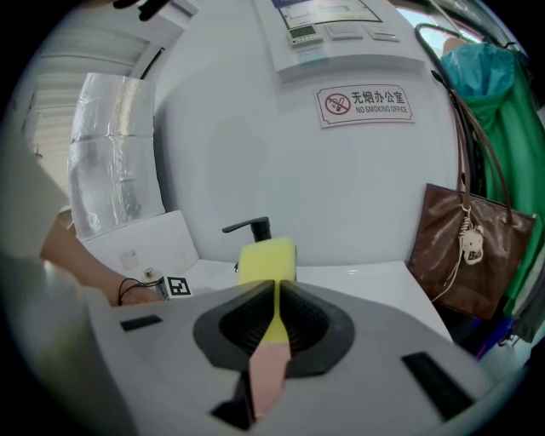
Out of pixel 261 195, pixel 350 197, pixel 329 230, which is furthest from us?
pixel 261 195

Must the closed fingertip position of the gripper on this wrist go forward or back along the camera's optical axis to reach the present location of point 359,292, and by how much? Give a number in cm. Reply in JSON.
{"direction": "forward", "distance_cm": 12.4}

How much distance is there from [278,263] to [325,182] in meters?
0.256

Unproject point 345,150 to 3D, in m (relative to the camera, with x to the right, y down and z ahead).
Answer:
(0.167, -0.162, 0.269)

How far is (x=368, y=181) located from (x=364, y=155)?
2.55 inches

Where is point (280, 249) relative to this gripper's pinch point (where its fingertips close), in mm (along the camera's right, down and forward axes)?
(11, -20, 22)

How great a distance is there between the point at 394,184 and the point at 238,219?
0.459 metres

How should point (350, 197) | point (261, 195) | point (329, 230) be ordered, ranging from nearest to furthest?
1. point (350, 197)
2. point (329, 230)
3. point (261, 195)

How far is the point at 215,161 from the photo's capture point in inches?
15.57

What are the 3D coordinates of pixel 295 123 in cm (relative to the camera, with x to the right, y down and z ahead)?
(5.1, -24.5, 29.2)

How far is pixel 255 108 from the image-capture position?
0.312 metres

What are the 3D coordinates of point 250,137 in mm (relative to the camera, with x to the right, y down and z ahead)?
(-75, -235, 340)

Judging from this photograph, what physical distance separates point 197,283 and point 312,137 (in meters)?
0.552

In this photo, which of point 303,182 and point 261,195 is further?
point 261,195

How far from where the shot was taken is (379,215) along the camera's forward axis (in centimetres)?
27.2

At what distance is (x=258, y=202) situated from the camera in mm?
381

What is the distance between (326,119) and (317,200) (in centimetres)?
21.1

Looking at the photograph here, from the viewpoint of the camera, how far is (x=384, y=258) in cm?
28.3

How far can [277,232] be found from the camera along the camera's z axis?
1.260 feet

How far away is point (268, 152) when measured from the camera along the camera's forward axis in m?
0.335

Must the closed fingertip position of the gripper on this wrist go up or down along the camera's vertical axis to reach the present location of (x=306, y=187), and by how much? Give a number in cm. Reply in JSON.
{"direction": "up", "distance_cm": 13.0}

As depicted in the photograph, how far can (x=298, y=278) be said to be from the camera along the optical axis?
318mm

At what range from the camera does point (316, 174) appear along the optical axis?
1.012ft

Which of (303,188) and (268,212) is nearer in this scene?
(303,188)

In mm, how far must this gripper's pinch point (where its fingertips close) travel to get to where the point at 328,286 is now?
237

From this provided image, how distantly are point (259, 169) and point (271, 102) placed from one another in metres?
0.200
